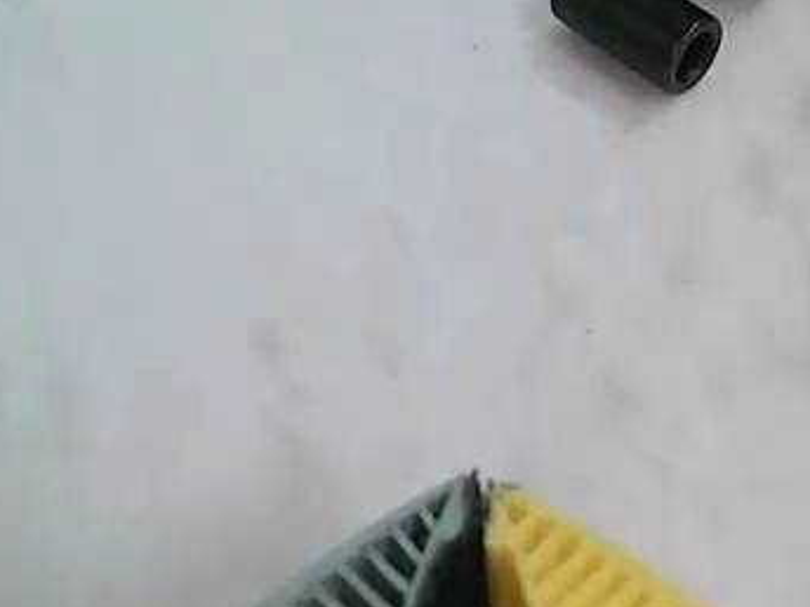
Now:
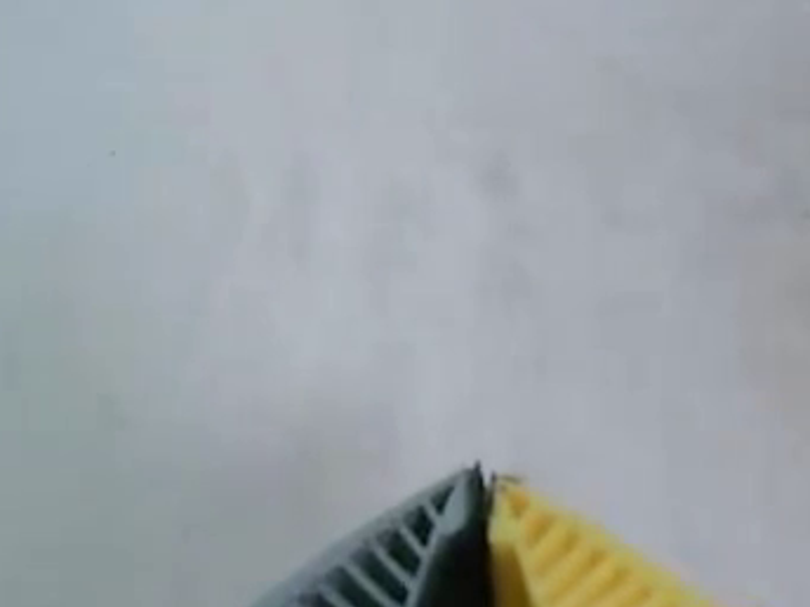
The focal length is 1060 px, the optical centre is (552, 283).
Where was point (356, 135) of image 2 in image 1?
[115, 315]
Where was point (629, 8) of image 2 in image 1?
[387, 144]
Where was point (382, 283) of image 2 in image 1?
[154, 469]
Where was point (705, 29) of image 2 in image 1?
[464, 155]
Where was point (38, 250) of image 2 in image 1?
out of view
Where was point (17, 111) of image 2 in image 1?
out of view
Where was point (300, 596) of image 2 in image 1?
on the gripper
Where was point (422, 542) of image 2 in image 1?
on the gripper
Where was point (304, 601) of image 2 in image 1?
on the gripper
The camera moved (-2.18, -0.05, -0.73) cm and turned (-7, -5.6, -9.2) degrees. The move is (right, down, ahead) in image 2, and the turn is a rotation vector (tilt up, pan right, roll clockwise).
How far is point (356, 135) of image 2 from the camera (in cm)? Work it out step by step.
In image 1: (115, 315)
Lens distortion: small
Corrected for the turn = (115, 315) rotated by (7, 5.6, 9.2) degrees = (240, 126)
Shift in x = 240 - 356 = -116 px
Pixels from centre = 240 - 552 = -312 px
Depth = (focal length * move right - pixels from centre * move ahead) / shift = (1060 * (-2.18) - (-312) * (-0.73)) / (-116) = (-2310.8 - 227.76) / (-116) = -2538.56 / (-116) = 21.9 cm
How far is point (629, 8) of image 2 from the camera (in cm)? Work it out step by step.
In image 1: (387, 144)
Lens distortion: small
Corrected for the turn = (387, 144) rotated by (7, 5.6, 9.2) degrees = (524, -5)
Shift in x = 524 - 629 = -105 px
Pixels from centre = 524 - 552 = -28 px
Depth = (focal length * move right - pixels from centre * move ahead) / shift = (1060 * (-2.18) - (-28) * (-0.73)) / (-105) = (-2310.8 - 20.44) / (-105) = -2331.24 / (-105) = 22.2 cm
